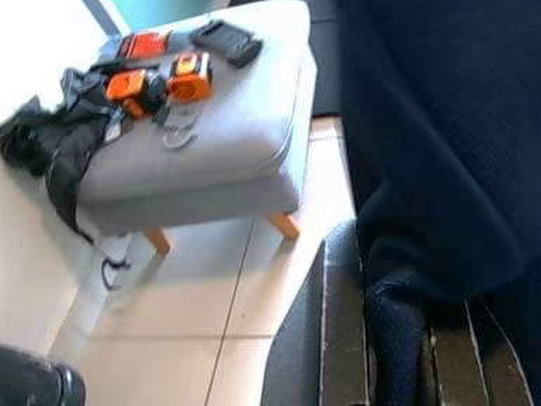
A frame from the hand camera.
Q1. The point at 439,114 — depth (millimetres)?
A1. 69 millimetres.

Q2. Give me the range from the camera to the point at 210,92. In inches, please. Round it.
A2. 44 inches.

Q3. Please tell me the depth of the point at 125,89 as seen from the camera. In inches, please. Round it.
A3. 43 inches.

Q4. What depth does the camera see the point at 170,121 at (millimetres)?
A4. 1097 millimetres.

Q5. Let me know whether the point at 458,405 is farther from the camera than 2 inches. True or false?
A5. True.

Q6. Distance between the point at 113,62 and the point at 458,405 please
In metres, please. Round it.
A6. 1.33 metres.

